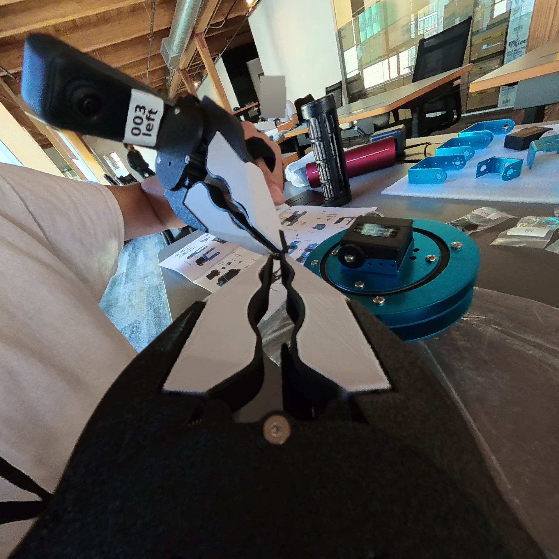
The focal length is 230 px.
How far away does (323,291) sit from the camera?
101 millimetres

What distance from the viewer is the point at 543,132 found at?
1.193 feet

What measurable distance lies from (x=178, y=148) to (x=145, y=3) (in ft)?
22.390

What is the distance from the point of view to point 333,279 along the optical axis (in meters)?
0.177

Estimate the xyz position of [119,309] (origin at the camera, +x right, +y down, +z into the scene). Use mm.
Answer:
(-1549, 287, 2275)

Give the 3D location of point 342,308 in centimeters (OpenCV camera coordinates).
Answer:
(2.4, 1.1, 9.1)

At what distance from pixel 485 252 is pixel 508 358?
0.129m

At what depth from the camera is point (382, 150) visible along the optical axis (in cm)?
52.0

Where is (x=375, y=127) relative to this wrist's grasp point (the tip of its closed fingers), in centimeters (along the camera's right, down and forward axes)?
(62.6, -97.0, 137.2)

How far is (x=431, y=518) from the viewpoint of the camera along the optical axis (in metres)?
0.040

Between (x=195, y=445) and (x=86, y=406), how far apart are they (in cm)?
31.4

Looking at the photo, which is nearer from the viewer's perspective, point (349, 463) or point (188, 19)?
point (349, 463)

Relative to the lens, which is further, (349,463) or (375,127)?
(375,127)

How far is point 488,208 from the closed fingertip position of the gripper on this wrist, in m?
0.312

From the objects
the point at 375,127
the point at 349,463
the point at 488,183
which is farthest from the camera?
the point at 375,127

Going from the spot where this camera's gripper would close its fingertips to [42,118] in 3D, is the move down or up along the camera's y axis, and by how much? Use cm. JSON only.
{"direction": "up", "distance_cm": 8.0}

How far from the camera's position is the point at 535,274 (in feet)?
0.676

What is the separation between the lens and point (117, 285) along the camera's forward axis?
2.815m

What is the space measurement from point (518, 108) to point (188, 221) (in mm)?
1386

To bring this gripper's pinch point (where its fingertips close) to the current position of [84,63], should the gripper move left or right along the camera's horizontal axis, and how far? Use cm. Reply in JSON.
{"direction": "left", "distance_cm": 11.3}

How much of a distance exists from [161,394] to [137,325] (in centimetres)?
218.2

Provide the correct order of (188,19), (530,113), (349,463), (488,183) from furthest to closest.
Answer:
(188,19) > (530,113) > (488,183) > (349,463)

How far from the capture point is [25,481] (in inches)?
8.22

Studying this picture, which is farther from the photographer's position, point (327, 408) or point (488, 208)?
point (488, 208)

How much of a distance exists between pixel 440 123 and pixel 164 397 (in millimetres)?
2668

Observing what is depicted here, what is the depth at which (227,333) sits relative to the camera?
0.081 m

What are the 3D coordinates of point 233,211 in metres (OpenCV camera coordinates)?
(-0.034, -0.050, 0.173)
